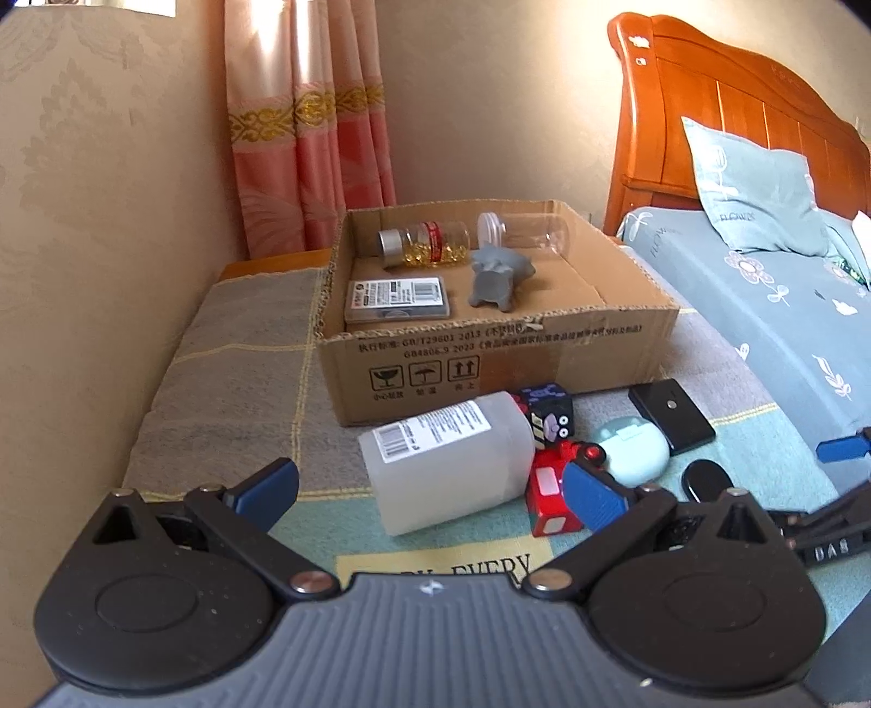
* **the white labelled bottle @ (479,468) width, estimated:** 3.2 inches
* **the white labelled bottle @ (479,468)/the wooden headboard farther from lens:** the wooden headboard
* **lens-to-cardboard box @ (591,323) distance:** 9.6 inches
